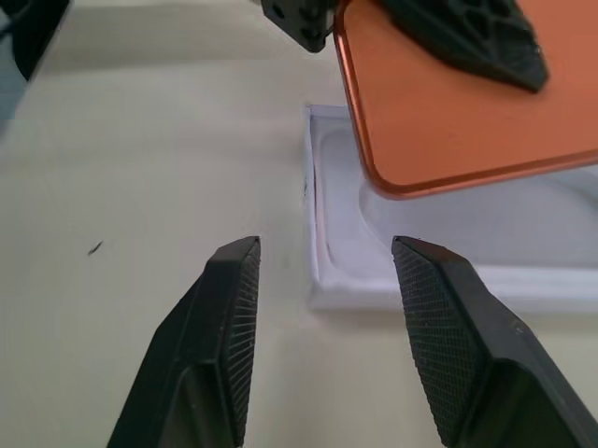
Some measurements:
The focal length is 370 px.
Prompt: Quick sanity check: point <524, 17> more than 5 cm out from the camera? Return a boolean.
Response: True

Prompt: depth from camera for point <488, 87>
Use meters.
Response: 0.12 m.

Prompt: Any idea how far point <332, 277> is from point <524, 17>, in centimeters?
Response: 11 cm.

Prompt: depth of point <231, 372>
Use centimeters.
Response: 6 cm.

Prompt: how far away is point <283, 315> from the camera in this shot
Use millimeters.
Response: 131 mm.

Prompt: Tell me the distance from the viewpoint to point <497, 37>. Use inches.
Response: 5 in.

